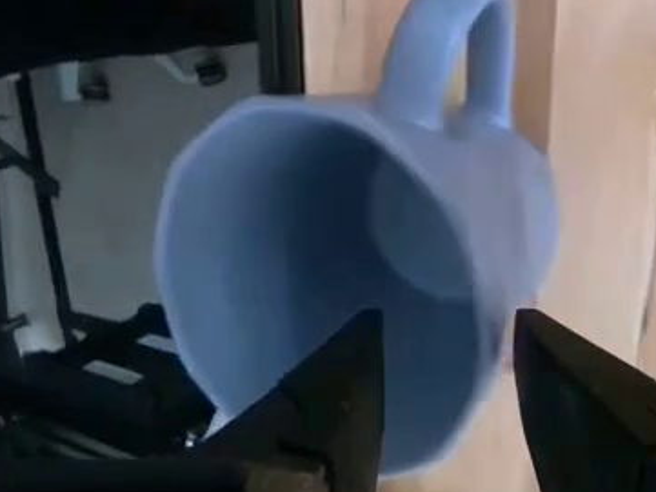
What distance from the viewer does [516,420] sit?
218 millimetres

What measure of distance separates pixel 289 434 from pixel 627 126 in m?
0.153

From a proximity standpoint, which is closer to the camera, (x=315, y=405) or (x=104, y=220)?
(x=315, y=405)

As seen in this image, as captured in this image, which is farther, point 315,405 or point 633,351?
point 633,351

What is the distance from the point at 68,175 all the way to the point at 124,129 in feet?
0.823

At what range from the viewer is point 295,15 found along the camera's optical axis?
219 millimetres

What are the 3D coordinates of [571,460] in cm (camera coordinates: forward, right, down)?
(7.5, 3.2, 2.8)

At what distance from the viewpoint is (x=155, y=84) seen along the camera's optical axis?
1.323 m

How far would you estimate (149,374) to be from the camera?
0.388m

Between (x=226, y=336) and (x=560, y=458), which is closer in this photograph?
(x=560, y=458)

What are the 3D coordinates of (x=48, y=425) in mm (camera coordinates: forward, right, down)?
(385, -171, 111)

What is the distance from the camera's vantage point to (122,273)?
1.560 metres

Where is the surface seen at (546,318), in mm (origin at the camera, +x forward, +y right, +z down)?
(98, 38, 12)

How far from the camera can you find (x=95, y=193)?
1.525 meters

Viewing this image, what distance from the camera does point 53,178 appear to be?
1584 mm

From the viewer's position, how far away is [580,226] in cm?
18.5

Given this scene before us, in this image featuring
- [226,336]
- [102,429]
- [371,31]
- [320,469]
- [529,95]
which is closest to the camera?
[320,469]

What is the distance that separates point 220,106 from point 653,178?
45.77 inches

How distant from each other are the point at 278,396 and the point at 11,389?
39.1 centimetres

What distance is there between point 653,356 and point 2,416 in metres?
0.382

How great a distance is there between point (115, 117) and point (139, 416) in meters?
1.179

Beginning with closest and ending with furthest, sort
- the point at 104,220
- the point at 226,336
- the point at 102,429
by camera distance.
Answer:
the point at 226,336, the point at 102,429, the point at 104,220

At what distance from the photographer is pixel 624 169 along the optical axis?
17.3 centimetres
